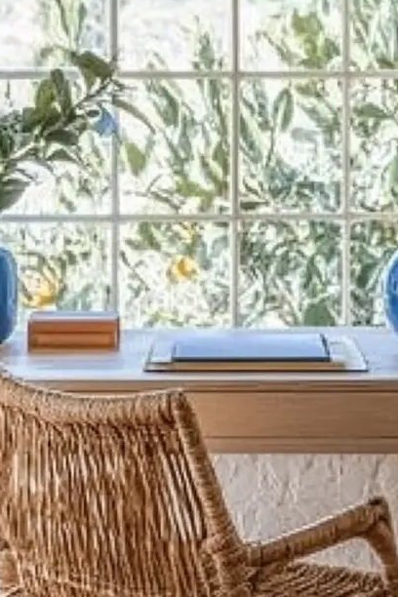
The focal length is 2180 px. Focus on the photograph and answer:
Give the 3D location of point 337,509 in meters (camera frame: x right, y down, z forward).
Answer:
(0.31, 0.48, 4.93)

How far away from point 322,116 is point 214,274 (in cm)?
45

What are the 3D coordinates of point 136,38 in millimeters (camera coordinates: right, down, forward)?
(-148, -609, 5098)

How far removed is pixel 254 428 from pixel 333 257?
47.0 inches

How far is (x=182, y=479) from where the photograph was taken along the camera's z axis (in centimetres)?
328

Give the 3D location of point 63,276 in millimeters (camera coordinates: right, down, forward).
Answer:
(-318, -52, 5140)

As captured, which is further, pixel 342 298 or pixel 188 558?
pixel 342 298

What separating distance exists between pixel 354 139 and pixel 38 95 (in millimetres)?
926

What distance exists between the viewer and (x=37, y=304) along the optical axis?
513 cm

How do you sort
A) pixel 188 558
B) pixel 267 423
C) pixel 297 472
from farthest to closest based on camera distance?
pixel 297 472 > pixel 267 423 > pixel 188 558

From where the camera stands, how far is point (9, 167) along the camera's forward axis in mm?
4498

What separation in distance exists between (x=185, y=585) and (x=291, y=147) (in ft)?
6.37

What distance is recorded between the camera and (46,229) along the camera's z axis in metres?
5.14

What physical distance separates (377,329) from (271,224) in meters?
0.42

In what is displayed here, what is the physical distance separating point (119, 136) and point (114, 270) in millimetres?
317

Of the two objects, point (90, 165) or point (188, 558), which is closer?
point (188, 558)

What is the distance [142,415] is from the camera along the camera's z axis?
3.24m

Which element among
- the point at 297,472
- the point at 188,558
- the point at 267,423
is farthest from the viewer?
the point at 297,472

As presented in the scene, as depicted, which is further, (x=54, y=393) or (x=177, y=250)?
(x=177, y=250)

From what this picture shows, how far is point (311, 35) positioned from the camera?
201 inches

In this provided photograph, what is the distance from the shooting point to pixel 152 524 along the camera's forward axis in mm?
3343

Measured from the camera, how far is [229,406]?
4.01 meters

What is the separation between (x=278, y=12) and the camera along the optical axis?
16.7ft
